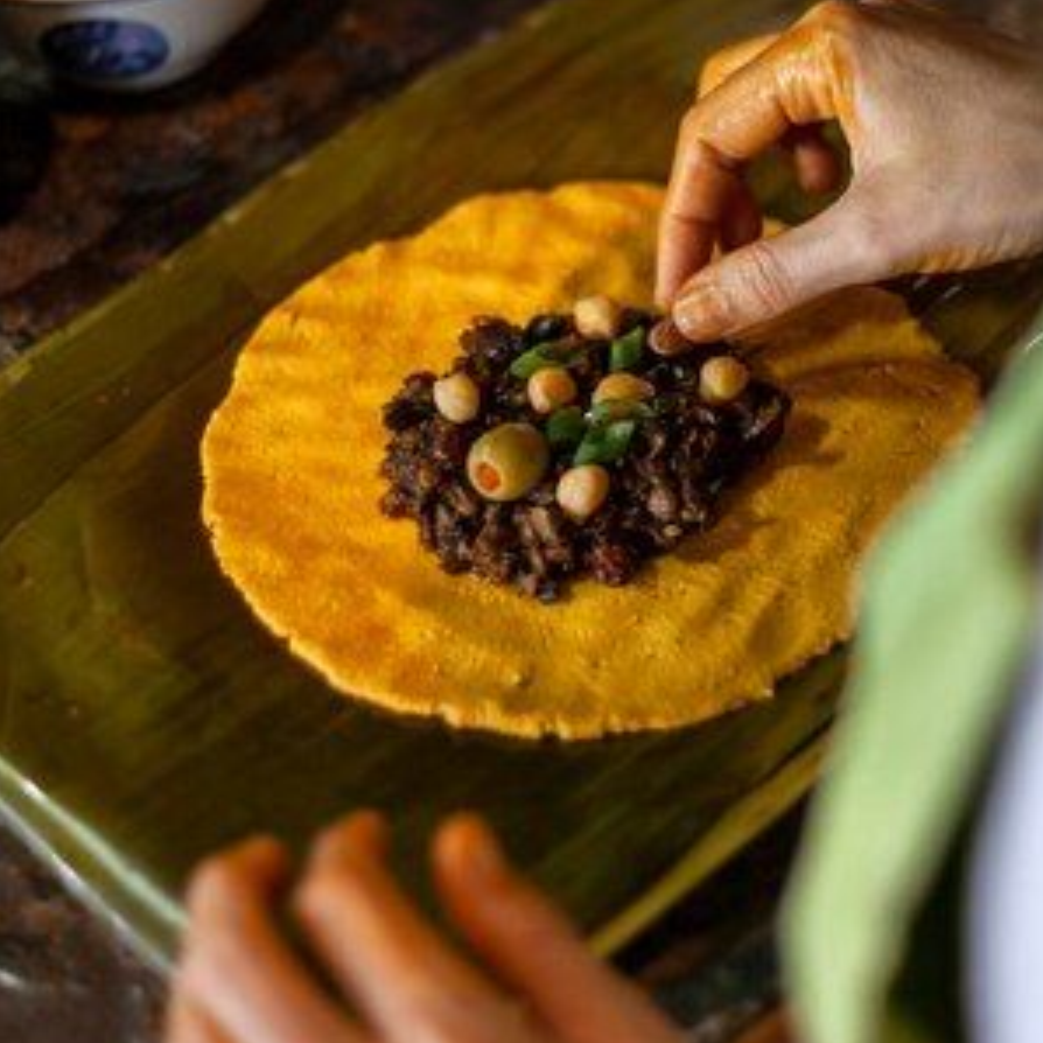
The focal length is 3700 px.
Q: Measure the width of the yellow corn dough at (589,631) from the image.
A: About 181 millimeters
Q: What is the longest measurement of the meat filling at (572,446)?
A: About 104 millimeters
